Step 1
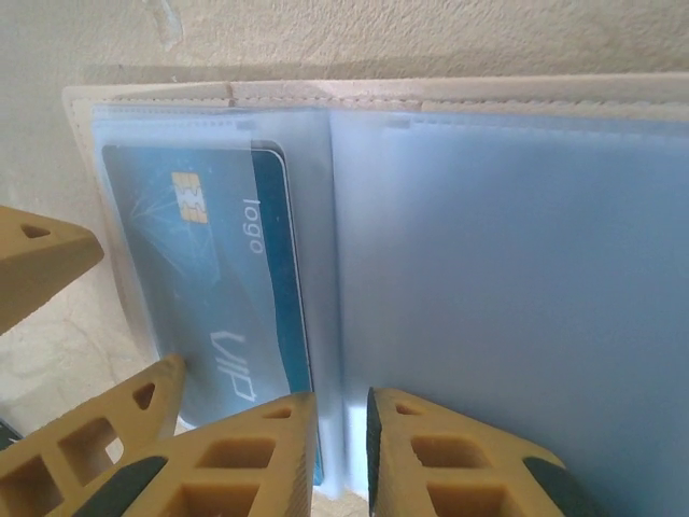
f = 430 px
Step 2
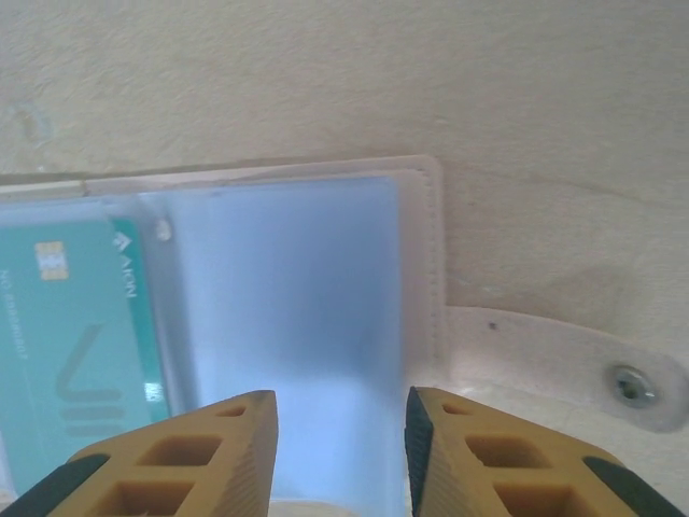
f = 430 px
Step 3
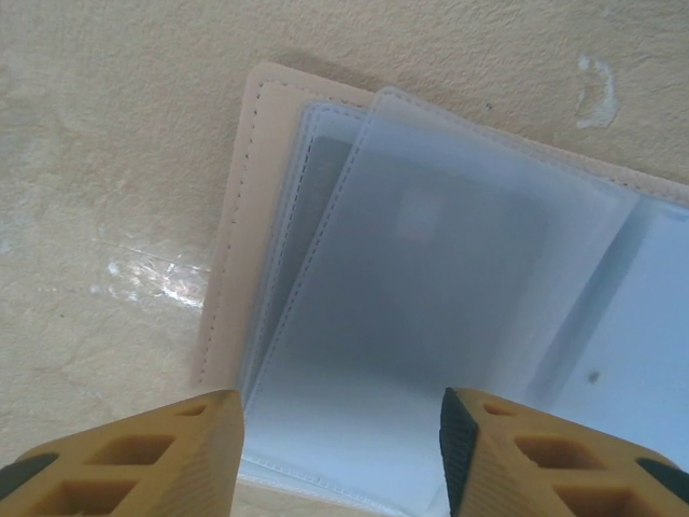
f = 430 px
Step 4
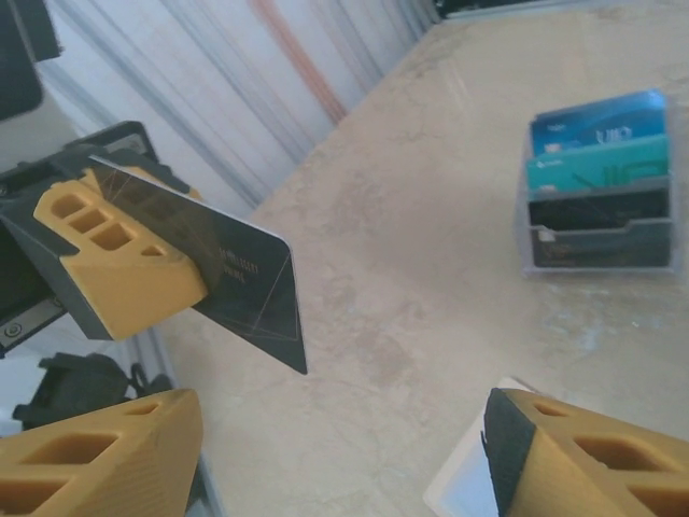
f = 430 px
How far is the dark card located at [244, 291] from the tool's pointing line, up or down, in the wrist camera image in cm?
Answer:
0.7cm up.
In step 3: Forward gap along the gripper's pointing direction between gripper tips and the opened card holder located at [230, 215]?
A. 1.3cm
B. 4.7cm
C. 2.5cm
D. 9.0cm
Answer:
C
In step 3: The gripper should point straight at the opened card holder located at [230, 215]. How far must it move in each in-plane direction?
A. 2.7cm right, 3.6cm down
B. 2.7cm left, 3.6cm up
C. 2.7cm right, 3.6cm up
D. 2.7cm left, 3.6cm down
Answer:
B
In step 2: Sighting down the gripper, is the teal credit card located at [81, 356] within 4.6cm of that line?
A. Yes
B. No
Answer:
B
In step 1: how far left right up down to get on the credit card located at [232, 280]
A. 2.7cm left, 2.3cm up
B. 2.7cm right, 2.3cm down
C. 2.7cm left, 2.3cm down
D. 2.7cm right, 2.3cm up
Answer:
A
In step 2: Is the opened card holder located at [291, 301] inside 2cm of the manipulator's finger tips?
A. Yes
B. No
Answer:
B
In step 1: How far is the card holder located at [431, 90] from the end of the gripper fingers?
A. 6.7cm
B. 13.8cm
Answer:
A
